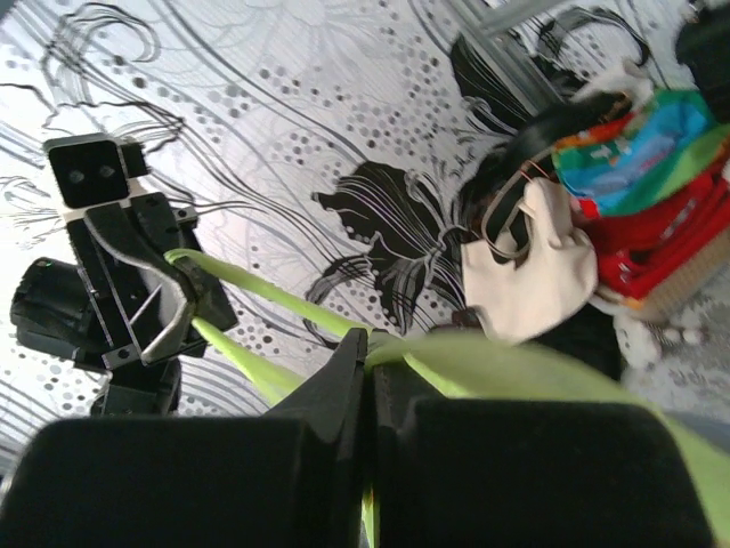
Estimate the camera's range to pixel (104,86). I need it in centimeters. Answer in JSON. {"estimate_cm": 63.4}
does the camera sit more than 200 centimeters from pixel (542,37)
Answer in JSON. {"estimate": false}
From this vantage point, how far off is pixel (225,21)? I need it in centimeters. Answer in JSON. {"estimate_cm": 66.3}
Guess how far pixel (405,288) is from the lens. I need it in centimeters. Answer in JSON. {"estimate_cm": 86.9}
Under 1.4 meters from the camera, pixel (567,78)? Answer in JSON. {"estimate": true}
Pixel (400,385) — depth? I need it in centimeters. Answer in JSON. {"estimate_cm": 9.3}
